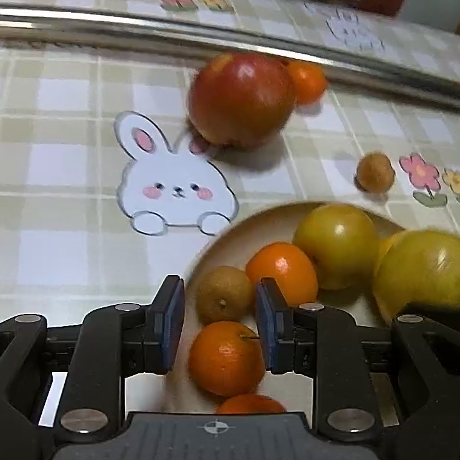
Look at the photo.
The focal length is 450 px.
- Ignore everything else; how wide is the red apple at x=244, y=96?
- It's about 67mm across.
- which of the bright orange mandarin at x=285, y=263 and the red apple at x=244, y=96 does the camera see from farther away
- The red apple is the more distant one.
